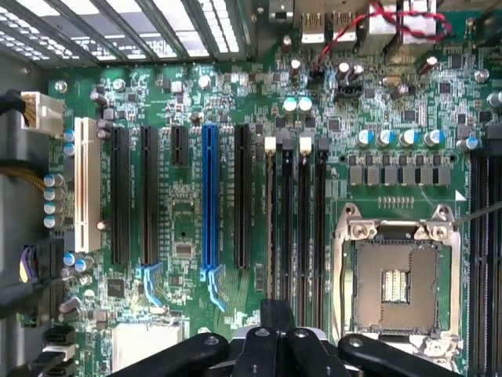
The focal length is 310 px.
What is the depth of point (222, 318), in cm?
20.3
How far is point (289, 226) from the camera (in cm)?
19.6
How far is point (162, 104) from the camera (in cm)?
20.5
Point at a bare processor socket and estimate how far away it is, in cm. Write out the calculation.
Location: (392, 283)
Opposite edges: (333, 284), (458, 286)
Apparent size = √((458 − 333)² + (286 − 284)²) = 125 px
Real size ≈ 7.6 cm
Distance = focal length × real size ÷ apparent size = 310 × 7.6 ÷ 125 = 18.8 cm
